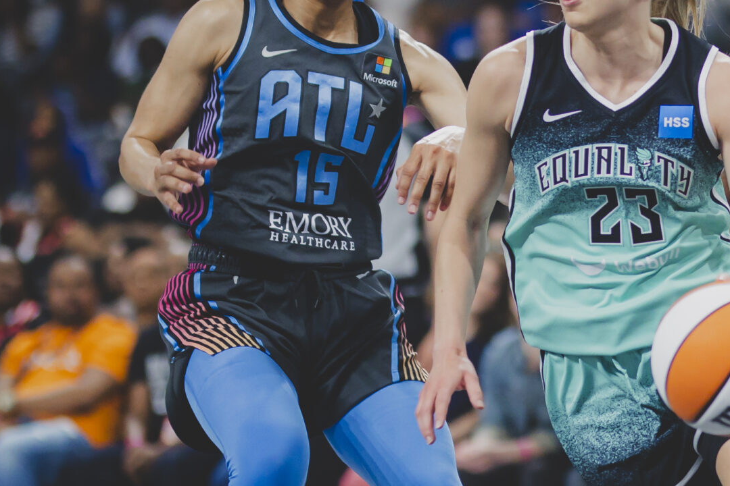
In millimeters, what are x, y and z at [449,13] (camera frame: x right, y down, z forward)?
(637, -1717, 16634)

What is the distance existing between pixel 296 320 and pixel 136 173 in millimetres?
518

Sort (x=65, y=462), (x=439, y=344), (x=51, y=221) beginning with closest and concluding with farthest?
(x=439, y=344) → (x=65, y=462) → (x=51, y=221)

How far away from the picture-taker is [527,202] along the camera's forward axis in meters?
4.99

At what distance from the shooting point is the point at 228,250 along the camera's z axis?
17.6 ft

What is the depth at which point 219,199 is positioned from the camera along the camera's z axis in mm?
5373

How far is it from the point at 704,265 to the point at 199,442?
142 centimetres

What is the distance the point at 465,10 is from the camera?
16.8 meters

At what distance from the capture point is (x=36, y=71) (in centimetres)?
1858

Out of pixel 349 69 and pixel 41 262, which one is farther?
pixel 41 262

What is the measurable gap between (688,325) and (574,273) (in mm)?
562

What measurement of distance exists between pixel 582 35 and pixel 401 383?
0.95 metres

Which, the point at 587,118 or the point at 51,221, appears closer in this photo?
the point at 587,118

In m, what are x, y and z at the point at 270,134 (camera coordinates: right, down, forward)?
(-0.23, -0.26, 5.35)

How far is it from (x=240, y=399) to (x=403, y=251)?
5940 mm

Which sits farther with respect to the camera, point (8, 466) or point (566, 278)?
point (8, 466)

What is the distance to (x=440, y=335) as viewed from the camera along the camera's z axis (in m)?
4.85

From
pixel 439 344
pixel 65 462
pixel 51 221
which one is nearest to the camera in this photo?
pixel 439 344

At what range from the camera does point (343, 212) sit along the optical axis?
5.42 metres

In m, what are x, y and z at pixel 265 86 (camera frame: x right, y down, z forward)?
(-0.24, -0.38, 5.35)

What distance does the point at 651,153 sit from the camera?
4.82 meters

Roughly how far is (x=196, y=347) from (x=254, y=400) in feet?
1.01

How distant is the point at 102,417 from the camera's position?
12076mm
